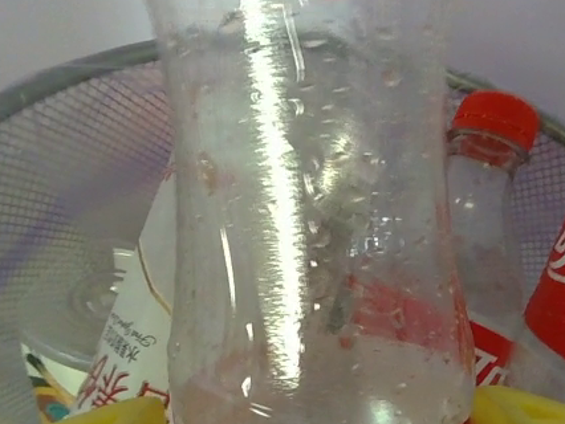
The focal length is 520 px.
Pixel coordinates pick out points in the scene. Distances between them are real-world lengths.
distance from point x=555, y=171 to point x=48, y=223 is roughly 8 inches
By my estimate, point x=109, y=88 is 7 inches from the camera.
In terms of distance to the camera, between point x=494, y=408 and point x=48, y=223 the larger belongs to point x=48, y=223.
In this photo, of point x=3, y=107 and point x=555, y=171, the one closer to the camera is point x=3, y=107.
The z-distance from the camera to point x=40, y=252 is 7 inches.
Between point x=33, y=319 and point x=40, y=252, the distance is 1 inch.
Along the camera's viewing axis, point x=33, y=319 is 7 inches out.
